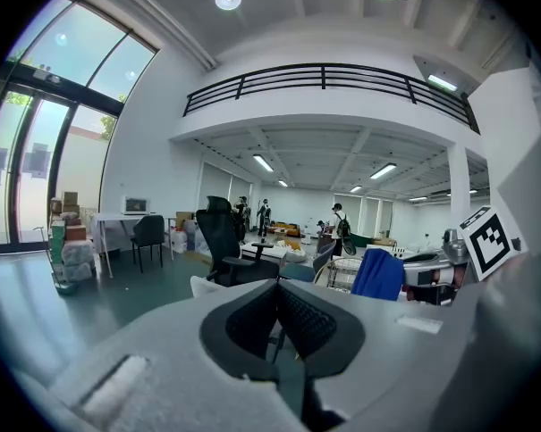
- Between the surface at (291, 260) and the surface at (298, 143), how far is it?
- Around 2.80 metres.
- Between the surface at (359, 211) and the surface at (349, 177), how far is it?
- Around 1.38 metres.
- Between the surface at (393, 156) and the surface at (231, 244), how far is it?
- Around 3.53 metres.
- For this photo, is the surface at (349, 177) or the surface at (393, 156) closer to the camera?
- the surface at (393, 156)
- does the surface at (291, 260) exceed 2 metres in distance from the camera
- Yes.
